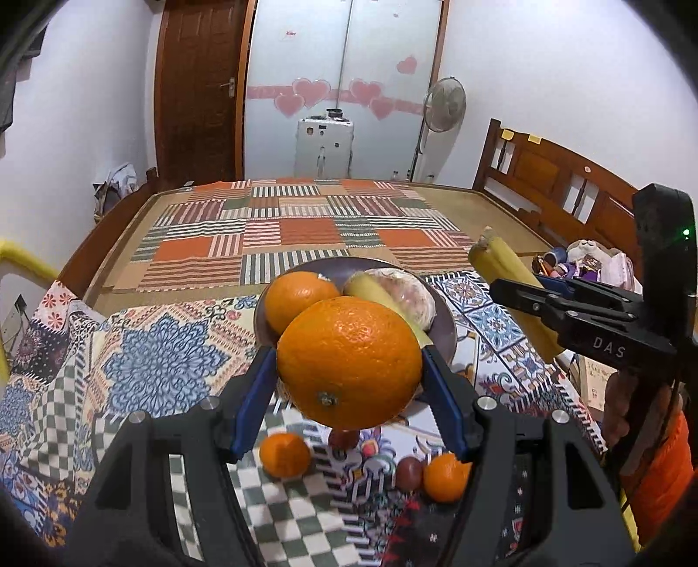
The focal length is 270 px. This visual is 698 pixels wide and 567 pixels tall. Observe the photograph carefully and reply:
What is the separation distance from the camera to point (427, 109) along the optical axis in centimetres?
141.3

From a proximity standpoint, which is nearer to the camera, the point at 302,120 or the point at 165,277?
the point at 165,277

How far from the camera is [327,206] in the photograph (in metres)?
0.985

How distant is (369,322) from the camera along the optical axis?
102 mm

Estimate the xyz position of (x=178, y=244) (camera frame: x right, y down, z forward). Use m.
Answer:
(-0.512, -0.109, 0.678)

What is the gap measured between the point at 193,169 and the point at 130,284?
2.172m

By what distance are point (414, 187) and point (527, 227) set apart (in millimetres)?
679

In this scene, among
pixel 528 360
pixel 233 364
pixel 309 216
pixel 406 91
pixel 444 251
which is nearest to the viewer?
pixel 233 364

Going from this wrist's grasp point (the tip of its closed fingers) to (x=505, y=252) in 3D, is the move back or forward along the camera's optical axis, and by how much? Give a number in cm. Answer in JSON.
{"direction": "forward", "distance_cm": 3.8}

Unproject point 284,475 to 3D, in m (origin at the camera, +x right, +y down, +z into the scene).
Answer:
(-0.042, 0.123, 0.134)

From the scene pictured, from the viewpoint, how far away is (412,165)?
201.6 cm

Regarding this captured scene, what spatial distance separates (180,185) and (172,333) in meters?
2.663

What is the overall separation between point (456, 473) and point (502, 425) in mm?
107

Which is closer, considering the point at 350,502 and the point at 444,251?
the point at 350,502

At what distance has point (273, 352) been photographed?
10.8 cm

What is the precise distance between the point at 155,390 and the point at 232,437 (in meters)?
0.188

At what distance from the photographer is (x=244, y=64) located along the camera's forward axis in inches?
50.42

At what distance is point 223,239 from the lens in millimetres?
727

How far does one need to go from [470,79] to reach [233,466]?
224.2 cm

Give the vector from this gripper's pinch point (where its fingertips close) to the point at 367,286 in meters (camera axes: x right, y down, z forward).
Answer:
(0.017, -0.030, 0.128)

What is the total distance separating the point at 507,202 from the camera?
138.0 cm

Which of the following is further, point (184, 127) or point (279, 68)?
point (184, 127)

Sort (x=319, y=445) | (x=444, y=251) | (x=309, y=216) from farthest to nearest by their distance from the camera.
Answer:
(x=309, y=216) → (x=444, y=251) → (x=319, y=445)

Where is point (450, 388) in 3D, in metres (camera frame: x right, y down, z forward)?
(0.035, 0.037, 0.084)

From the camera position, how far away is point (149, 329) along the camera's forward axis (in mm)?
230

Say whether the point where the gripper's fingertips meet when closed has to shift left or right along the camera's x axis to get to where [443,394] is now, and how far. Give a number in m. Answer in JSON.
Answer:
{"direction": "right", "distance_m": 0.033}

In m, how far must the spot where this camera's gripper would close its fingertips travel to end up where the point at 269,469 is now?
0.098
